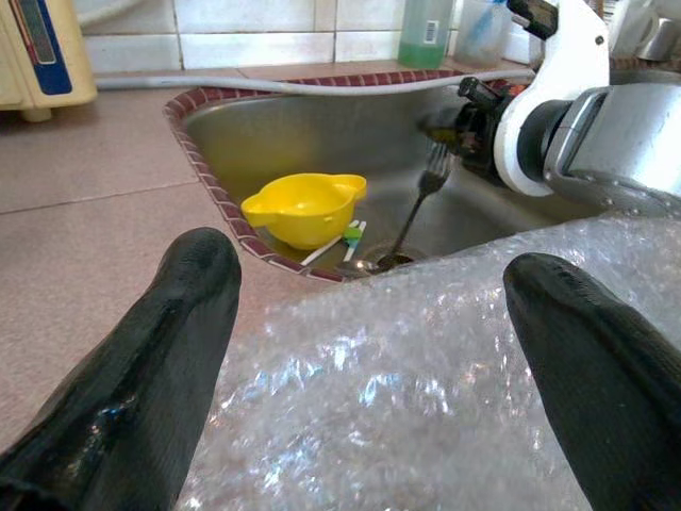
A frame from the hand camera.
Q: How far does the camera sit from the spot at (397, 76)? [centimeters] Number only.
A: 53
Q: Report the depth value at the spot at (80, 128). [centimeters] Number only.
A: 32
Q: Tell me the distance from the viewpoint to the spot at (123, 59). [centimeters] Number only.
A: 44
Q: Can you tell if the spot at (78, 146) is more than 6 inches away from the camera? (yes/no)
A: Yes
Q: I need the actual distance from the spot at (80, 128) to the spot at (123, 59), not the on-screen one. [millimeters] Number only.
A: 162
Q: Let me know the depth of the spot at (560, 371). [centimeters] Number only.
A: 8
